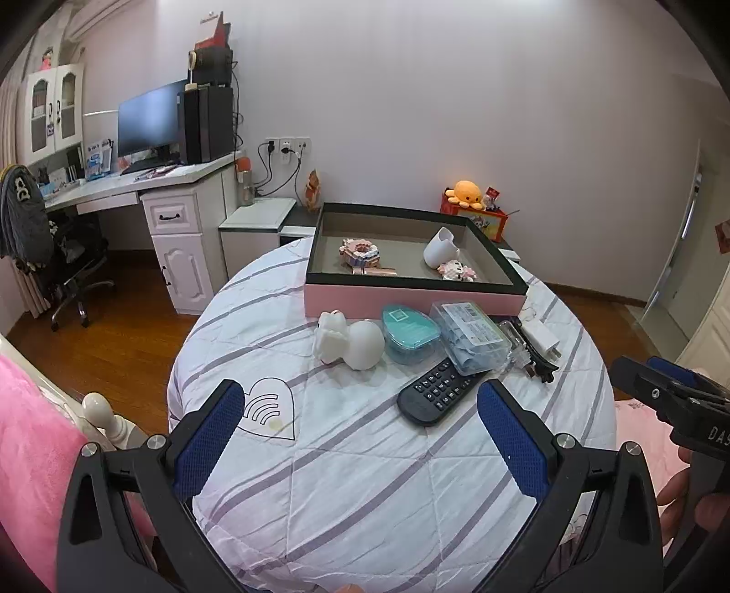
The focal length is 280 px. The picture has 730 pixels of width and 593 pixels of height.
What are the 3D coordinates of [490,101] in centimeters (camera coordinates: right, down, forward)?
(70.1, -106.1, 109.3)

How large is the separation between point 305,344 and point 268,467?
0.450 feet

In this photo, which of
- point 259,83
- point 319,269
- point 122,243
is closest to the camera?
point 319,269

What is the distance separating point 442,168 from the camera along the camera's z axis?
1364 mm

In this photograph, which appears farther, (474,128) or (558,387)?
(474,128)

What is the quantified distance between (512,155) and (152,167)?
6.423ft

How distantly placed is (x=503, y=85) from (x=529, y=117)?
0.243 m

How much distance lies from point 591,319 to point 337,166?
81.99 inches

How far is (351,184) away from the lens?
1433 millimetres

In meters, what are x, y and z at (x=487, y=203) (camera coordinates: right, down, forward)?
(0.734, -0.553, 1.420)

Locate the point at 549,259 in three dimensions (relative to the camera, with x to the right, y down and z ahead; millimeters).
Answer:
(1371, -295, 1665)

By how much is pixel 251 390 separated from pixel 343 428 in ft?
0.299

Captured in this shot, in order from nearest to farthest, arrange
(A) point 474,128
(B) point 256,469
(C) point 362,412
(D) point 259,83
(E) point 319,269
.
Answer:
(B) point 256,469, (C) point 362,412, (E) point 319,269, (D) point 259,83, (A) point 474,128

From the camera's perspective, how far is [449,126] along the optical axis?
1.213 meters

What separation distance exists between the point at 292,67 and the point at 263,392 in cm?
149.8

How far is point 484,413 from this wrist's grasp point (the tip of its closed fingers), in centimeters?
6.1

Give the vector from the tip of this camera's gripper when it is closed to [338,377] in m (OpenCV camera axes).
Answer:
(-0.018, 0.039, 0.130)

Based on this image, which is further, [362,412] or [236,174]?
[236,174]

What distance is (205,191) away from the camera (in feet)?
3.255

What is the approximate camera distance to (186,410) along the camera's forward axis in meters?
0.211

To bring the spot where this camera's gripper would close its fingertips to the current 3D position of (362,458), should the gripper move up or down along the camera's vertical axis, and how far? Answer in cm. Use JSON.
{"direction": "down", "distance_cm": 9.0}

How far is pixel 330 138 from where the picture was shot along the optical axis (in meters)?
1.279

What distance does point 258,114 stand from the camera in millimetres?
1173

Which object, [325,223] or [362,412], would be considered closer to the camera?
[362,412]

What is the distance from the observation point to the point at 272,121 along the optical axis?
1.204 metres

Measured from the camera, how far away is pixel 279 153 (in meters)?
1.313

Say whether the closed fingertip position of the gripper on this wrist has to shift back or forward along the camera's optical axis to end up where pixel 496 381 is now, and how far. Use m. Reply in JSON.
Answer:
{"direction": "back", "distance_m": 0.030}
